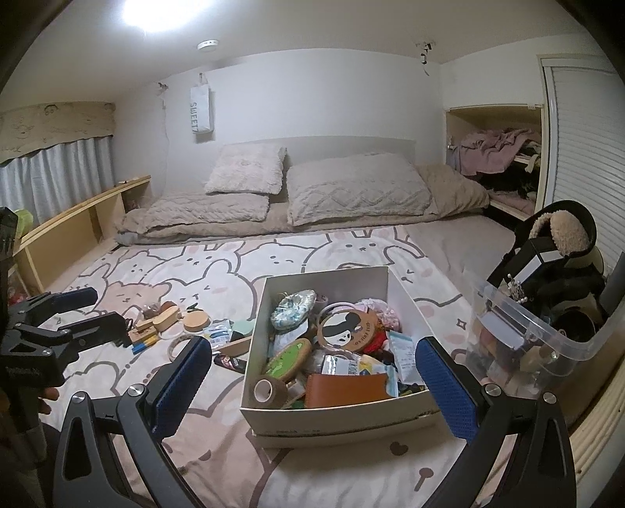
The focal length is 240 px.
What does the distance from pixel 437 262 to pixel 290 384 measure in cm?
59.9

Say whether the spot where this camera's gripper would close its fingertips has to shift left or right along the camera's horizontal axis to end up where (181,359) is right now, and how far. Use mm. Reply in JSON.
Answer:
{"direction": "left", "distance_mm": 56}

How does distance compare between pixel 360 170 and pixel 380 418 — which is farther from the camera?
pixel 360 170

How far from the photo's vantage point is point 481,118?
3.386ft

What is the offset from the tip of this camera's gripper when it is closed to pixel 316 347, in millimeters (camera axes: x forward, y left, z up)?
(240, -1, -88)

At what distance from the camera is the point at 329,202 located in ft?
3.288

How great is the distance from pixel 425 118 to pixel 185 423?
173.6 cm

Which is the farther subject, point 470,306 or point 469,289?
point 469,289

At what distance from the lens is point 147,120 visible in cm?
103.7

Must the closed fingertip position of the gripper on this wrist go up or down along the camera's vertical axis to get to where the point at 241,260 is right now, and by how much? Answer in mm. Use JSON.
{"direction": "up", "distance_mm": 66}

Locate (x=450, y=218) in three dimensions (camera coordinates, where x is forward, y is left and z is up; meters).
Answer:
(1.010, -0.649, 0.245)

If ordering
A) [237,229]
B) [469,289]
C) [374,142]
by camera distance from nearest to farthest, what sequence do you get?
[469,289]
[237,229]
[374,142]

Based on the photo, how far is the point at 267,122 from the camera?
1165 mm

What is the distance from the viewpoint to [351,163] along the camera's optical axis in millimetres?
1128

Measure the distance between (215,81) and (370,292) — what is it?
141.4cm

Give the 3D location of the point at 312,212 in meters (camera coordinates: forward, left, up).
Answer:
(1.000, 0.008, 0.239)

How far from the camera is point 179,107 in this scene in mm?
1038

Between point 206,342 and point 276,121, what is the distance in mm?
1379

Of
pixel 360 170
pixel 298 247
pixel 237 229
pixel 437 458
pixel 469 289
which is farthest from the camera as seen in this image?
pixel 360 170

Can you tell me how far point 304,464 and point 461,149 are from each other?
5.131 feet

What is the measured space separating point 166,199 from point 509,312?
1328mm

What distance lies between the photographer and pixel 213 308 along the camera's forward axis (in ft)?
1.896

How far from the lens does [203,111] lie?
3.303 feet

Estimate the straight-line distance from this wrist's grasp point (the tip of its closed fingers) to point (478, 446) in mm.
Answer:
99

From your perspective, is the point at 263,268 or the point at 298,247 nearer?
the point at 263,268

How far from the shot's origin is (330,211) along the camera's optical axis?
1.000m

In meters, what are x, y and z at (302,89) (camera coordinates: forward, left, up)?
(1.077, 0.066, 1.008)
